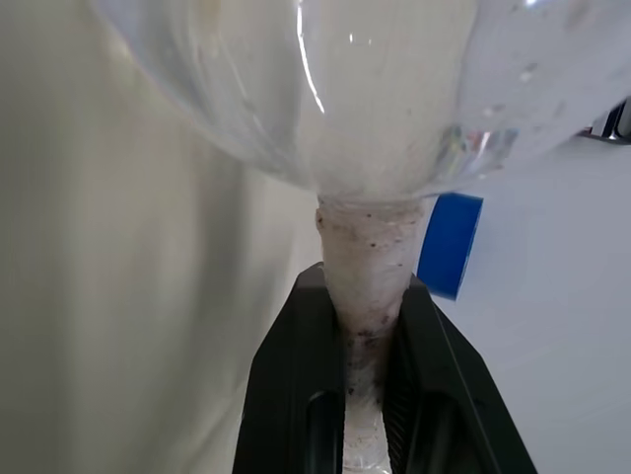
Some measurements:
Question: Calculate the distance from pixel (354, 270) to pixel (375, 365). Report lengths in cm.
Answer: 2.0 cm

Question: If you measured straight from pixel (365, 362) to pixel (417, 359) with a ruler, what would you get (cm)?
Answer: 1.1 cm

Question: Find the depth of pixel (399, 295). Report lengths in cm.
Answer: 6.6 cm

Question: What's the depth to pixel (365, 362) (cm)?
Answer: 6.8 cm

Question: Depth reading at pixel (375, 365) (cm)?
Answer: 6.9 cm

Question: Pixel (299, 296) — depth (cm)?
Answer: 7.1 cm

